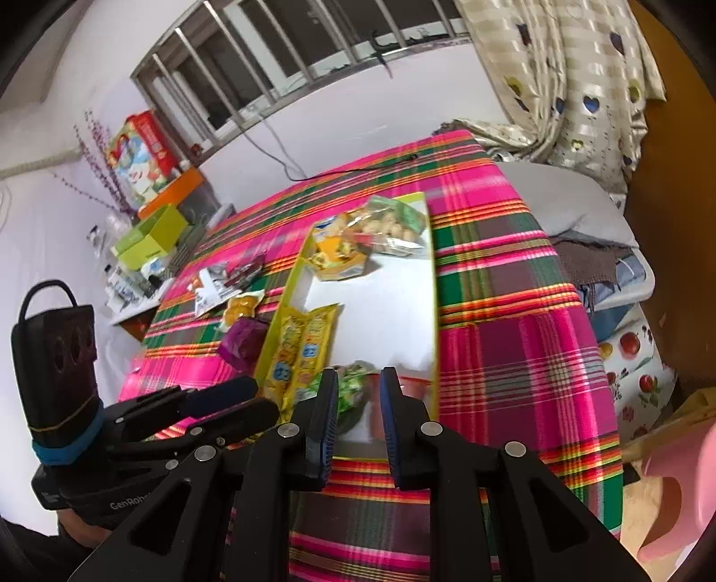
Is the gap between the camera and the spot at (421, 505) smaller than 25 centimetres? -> yes
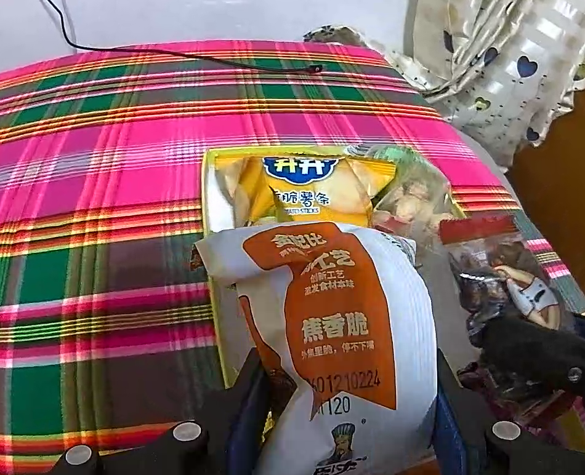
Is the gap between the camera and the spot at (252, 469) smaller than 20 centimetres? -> yes
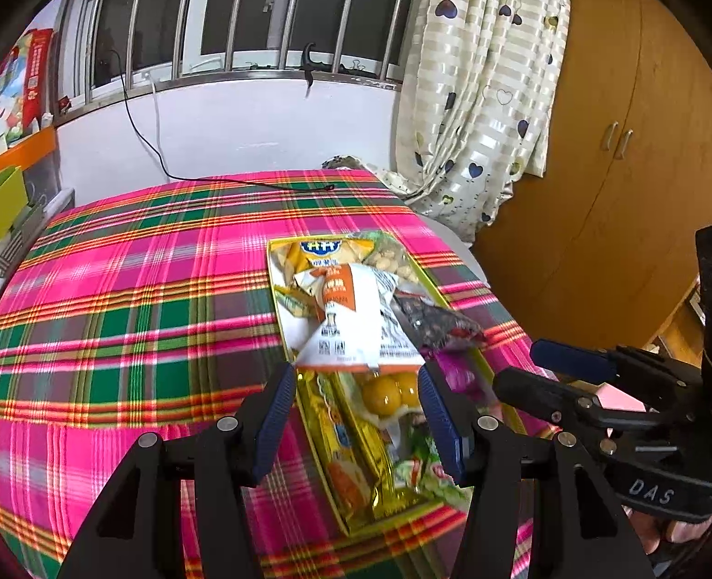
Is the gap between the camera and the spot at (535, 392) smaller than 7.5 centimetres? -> no
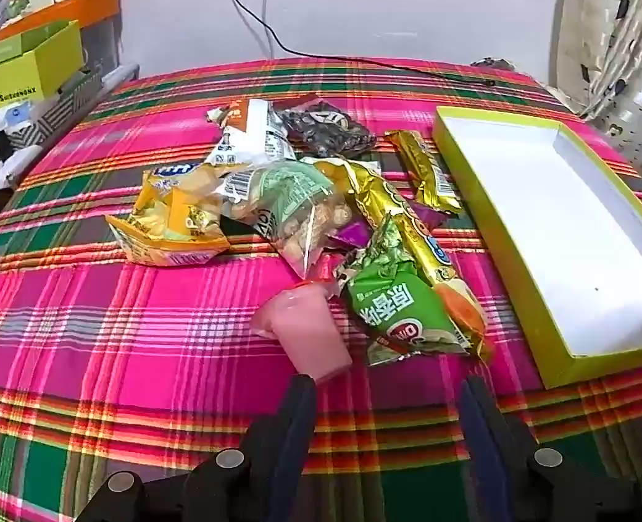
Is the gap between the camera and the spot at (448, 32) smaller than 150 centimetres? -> yes
